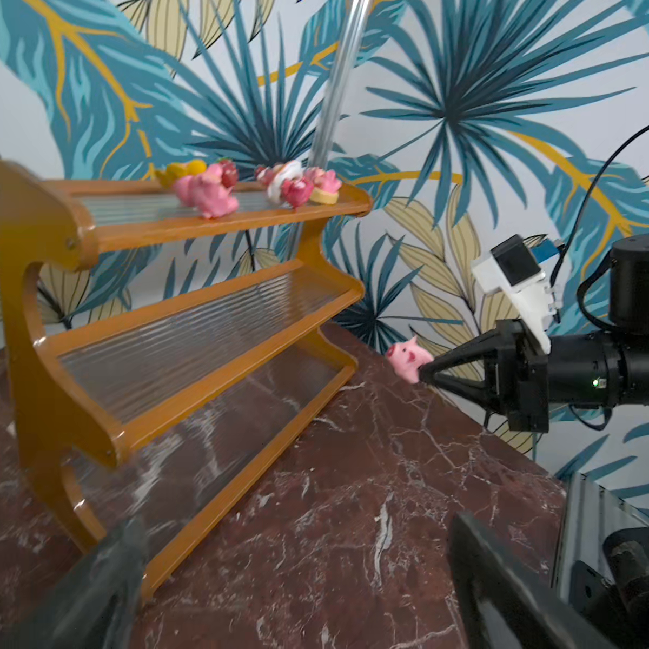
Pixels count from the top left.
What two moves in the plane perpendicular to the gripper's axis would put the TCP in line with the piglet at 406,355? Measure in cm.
Right: 11.3 cm, down: 10.6 cm.
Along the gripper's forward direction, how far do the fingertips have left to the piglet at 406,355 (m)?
Approximately 0.255 m.
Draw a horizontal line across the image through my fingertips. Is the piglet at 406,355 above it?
Yes.
